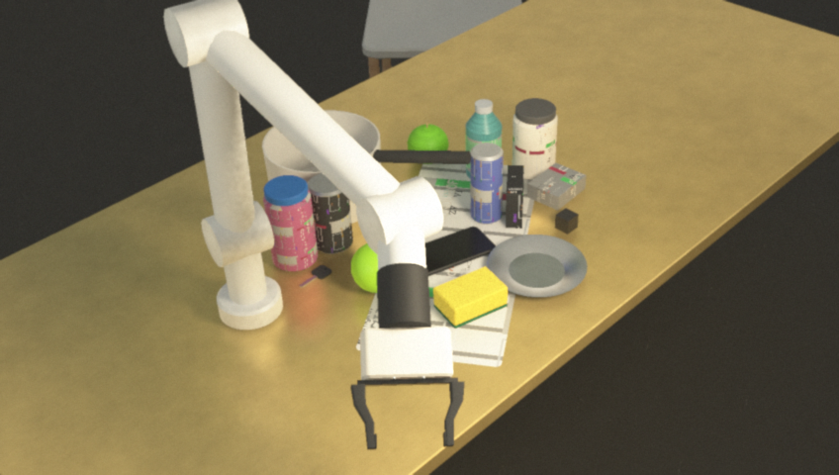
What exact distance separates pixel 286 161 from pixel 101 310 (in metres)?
0.43

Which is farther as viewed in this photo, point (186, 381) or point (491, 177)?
point (491, 177)

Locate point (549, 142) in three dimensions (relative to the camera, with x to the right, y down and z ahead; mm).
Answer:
(226, -166, 1770)

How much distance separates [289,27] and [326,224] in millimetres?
2425

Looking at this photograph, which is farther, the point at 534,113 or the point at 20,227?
the point at 20,227

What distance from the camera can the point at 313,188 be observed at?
1606mm

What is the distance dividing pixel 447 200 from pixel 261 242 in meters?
0.43

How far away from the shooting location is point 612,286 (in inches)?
62.21

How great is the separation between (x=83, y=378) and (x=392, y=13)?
1.71 metres

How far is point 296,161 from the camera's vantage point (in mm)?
1847

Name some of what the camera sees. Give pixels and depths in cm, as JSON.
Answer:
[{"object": "block", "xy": [566, 221], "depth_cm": 167.6}, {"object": "can", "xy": [486, 183], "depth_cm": 166.2}]

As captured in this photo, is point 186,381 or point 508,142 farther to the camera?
point 508,142

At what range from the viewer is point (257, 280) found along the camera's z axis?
1506 millimetres

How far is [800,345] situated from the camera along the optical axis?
2426 millimetres

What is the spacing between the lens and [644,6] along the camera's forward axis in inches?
93.31

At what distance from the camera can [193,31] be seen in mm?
1218

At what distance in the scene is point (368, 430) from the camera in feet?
3.75

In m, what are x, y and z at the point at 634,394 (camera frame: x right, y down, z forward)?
(0.489, 0.356, 2.321)
